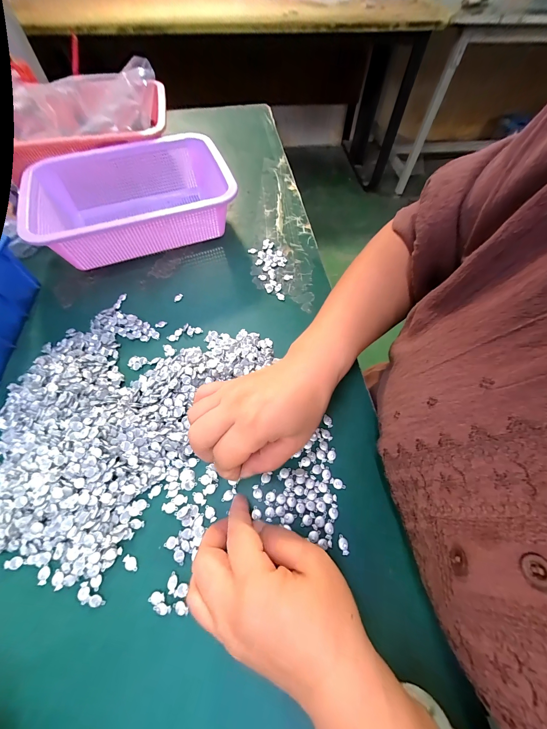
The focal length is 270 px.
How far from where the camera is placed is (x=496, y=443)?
153 millimetres

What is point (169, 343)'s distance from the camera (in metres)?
0.326

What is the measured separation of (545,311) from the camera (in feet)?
0.472

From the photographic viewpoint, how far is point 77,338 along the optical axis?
1.058 ft

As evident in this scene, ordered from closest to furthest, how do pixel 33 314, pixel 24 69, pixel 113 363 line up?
pixel 113 363 → pixel 33 314 → pixel 24 69

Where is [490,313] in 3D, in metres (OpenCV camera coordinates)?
(0.132, -0.031, 0.165)

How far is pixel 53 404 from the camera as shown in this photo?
26.2 cm

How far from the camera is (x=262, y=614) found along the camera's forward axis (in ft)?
0.493

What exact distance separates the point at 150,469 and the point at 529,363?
29.0cm

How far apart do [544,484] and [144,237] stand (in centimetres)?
43.8

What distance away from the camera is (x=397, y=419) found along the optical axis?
212 millimetres

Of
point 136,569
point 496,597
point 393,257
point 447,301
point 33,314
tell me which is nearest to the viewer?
point 496,597

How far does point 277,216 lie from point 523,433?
42.4 cm

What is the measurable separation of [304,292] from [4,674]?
43.0 centimetres

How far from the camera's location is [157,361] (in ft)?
1.028

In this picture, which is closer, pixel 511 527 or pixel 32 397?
pixel 511 527

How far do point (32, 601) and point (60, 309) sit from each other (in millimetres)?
303

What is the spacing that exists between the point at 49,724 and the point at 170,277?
40.9 centimetres

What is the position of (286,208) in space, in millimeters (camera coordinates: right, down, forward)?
(21, -258, 450)

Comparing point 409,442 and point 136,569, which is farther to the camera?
point 136,569

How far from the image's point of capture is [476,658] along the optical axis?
146 mm

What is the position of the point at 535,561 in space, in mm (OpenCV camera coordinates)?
(127, 95, 132)

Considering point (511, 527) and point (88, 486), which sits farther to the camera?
point (88, 486)
